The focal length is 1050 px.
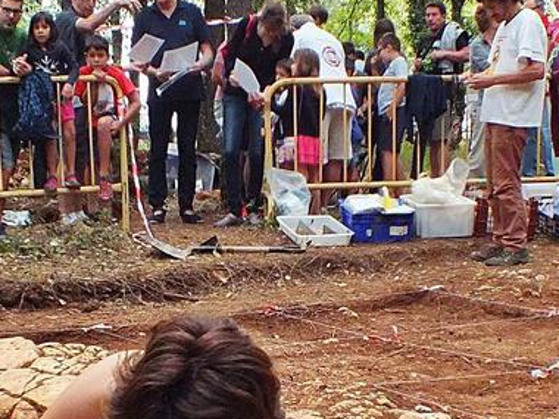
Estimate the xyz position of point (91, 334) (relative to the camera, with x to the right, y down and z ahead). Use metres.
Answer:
(-0.97, 0.65, 5.38)

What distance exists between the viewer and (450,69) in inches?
371

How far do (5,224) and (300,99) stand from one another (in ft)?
7.83

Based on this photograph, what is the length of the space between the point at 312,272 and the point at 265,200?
1.51 metres

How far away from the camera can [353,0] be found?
84.4 feet

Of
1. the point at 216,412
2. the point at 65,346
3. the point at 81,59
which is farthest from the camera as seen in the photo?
the point at 81,59

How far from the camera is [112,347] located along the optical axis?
202 inches

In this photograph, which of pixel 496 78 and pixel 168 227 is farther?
pixel 168 227

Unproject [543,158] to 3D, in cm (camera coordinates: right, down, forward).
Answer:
(220, -41, 898)

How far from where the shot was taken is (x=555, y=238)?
7.73 metres

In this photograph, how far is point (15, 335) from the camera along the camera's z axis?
5374 mm

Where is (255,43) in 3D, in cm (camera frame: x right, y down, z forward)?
(-20, -127, 832)

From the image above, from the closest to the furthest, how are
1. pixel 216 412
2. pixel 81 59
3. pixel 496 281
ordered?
pixel 216 412 → pixel 496 281 → pixel 81 59

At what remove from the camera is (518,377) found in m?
4.31

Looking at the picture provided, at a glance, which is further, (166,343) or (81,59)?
(81,59)

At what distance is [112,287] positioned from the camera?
21.1 feet

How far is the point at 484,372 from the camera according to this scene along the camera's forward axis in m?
4.40

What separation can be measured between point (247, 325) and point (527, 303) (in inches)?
60.8

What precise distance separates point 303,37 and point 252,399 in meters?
7.11

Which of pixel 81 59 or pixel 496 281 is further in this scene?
pixel 81 59

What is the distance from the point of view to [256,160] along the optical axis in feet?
27.7

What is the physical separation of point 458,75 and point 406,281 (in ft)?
8.30

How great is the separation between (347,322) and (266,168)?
2.54 meters
